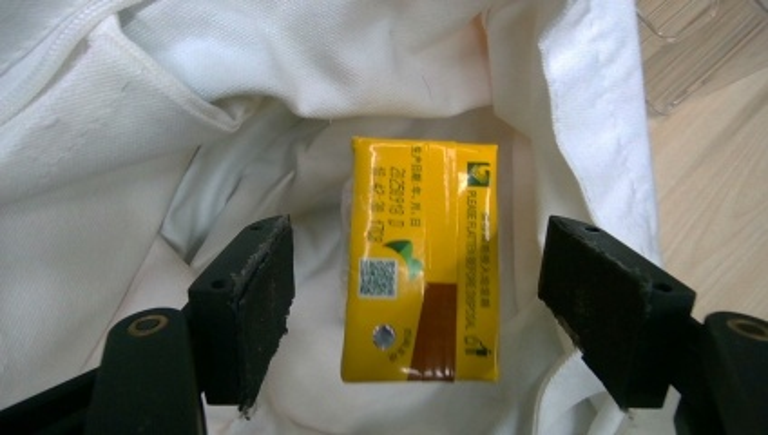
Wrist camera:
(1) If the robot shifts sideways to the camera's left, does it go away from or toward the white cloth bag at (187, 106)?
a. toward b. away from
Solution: a
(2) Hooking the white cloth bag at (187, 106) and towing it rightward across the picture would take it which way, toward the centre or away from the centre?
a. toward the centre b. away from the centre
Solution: a
